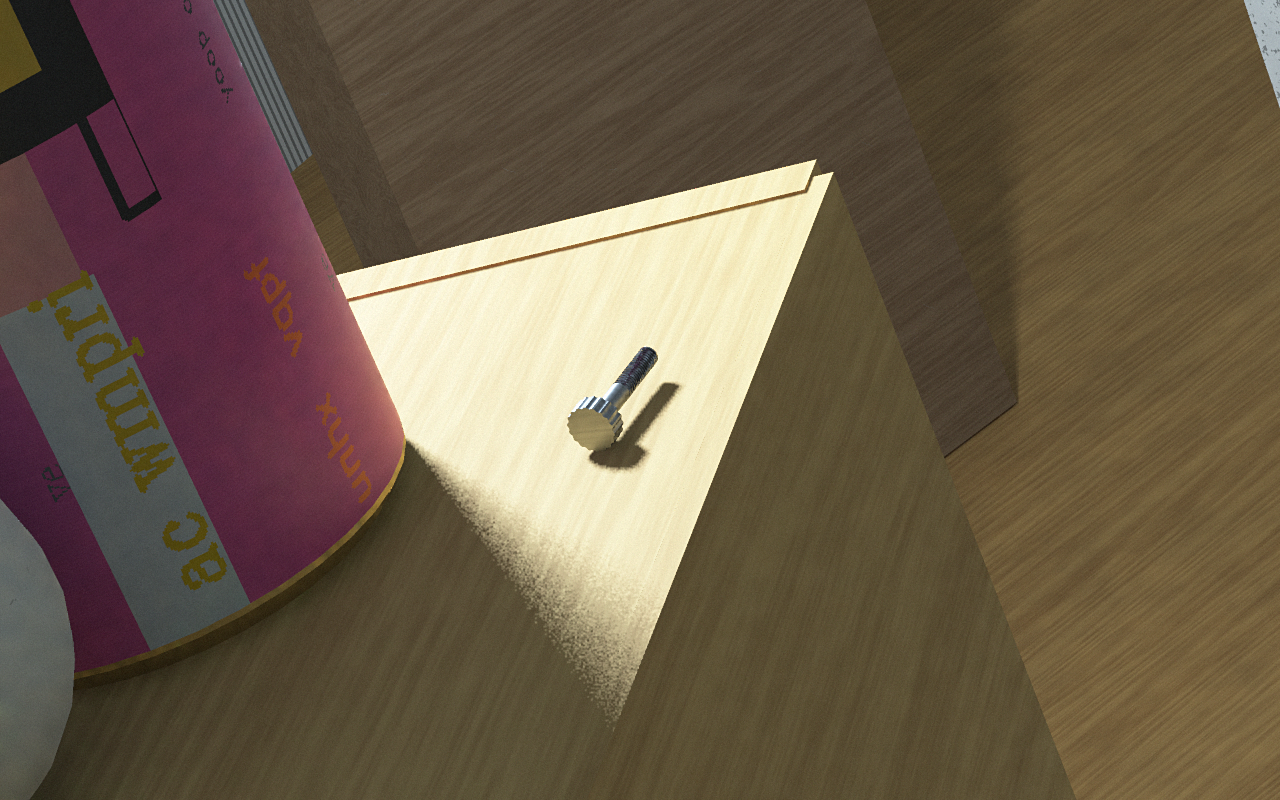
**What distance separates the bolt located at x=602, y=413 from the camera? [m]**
0.58

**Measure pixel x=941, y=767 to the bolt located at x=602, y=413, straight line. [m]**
0.09

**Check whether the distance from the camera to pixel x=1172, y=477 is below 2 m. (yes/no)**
No

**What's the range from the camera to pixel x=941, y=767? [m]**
0.63

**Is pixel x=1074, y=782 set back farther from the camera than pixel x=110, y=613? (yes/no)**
Yes

